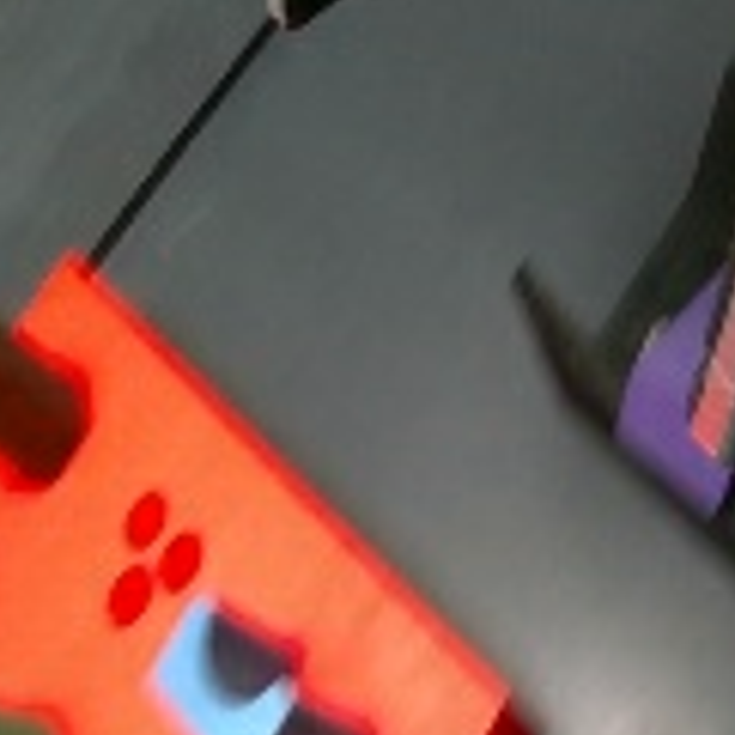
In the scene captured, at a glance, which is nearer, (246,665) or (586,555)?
(246,665)

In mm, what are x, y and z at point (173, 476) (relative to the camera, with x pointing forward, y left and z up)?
(339, 67, -29)

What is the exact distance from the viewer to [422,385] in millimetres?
369

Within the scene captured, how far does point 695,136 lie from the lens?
14.02 inches

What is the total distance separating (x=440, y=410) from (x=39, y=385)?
0.471 feet

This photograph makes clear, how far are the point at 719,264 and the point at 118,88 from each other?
10.72 inches

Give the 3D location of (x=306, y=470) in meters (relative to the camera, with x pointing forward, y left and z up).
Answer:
(0.377, 0.023, -0.030)

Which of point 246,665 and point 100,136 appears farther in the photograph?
point 100,136

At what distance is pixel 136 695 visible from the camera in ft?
1.040

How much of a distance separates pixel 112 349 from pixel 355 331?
0.308 ft

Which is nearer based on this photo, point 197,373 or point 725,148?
point 725,148

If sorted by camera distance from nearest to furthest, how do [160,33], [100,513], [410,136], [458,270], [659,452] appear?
[659,452]
[100,513]
[458,270]
[410,136]
[160,33]

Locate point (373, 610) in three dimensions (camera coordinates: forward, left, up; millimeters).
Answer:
(294, -2, -56)

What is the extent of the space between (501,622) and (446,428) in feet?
0.198

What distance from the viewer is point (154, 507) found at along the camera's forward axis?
34.5cm

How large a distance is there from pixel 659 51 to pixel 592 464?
134 millimetres

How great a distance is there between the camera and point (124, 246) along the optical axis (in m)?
0.452

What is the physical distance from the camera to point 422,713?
27.8 cm

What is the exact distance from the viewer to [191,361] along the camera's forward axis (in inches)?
16.38

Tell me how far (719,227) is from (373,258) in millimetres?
139

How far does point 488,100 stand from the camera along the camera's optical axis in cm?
39.9

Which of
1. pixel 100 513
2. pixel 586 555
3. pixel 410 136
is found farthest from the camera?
pixel 410 136

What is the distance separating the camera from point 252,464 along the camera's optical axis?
32.8cm
